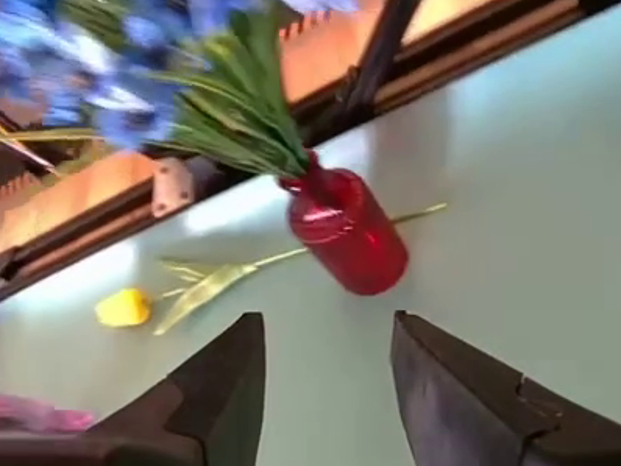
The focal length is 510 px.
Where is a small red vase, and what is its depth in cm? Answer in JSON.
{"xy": [339, 223], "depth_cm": 31.5}
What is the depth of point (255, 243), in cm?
45.6
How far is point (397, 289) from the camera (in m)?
0.37
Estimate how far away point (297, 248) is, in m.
0.43
